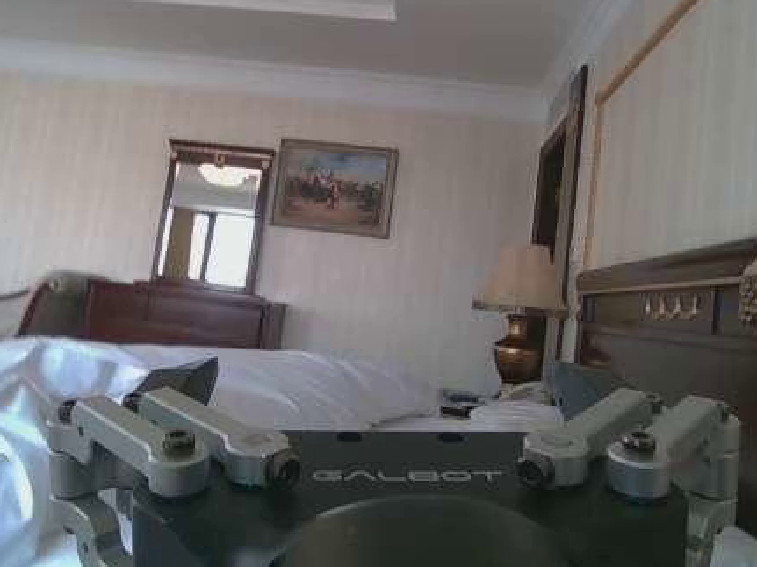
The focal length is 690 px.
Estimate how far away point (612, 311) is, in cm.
222.1
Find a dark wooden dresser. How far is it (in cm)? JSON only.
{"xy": [141, 313], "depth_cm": 402.2}
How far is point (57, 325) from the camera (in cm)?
399.3
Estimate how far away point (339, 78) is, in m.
4.555
